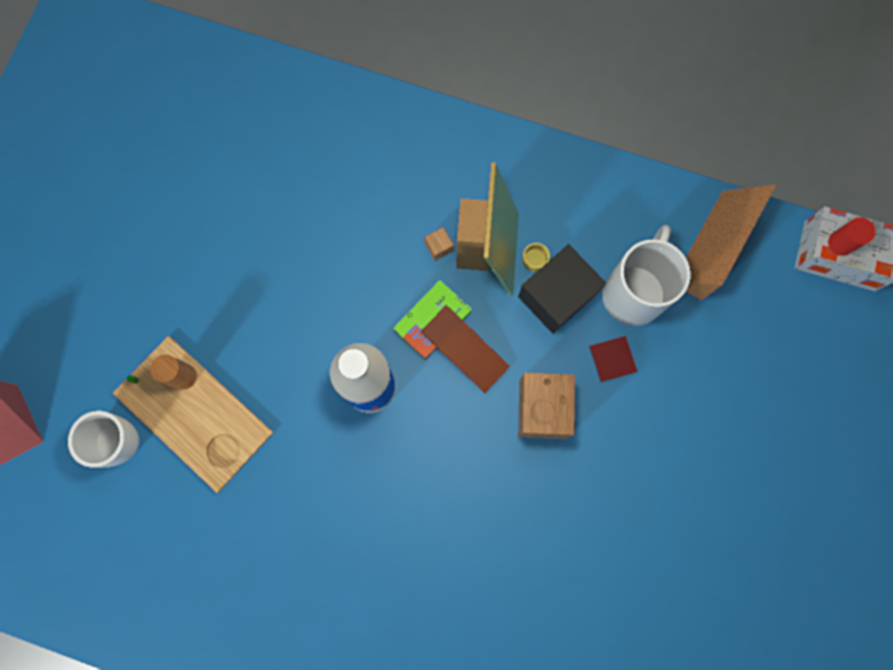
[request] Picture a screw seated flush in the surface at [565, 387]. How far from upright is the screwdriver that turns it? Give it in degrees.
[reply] 0 degrees
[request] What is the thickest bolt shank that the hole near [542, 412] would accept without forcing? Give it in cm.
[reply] 3.0 cm
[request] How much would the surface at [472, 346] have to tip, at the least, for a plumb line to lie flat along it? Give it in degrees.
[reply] 79 degrees
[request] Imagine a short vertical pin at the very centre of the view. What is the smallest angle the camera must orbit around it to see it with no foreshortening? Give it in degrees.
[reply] 78 degrees
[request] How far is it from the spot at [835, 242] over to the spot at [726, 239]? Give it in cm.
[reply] 12.5 cm
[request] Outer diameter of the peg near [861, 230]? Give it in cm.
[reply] 3.3 cm
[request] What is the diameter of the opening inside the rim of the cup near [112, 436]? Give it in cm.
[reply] 5.7 cm
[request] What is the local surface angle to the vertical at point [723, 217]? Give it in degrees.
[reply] 30 degrees
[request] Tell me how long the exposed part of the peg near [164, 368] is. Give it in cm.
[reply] 6.8 cm
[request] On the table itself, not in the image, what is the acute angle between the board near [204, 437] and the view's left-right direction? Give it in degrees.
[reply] 41 degrees
